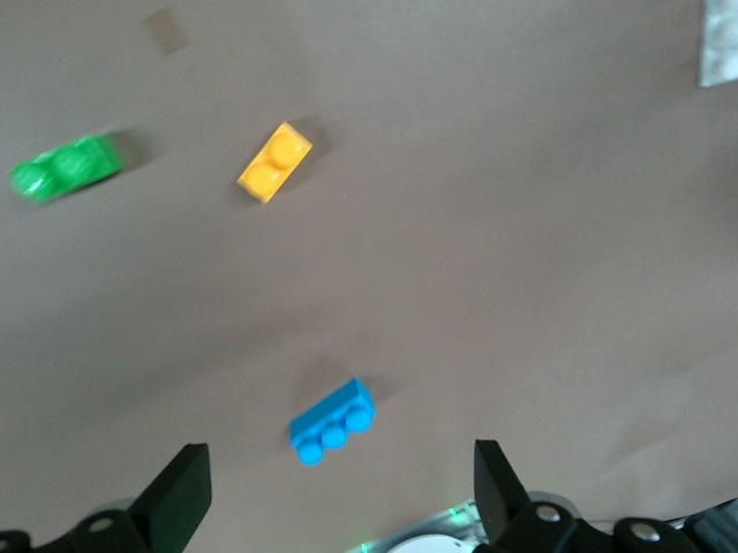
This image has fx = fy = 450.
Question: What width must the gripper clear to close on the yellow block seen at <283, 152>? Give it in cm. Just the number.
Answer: 3

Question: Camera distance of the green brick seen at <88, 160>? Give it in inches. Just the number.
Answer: 13

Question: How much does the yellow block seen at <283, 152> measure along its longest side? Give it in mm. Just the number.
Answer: 64

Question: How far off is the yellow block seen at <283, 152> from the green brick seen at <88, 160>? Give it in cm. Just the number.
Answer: 15

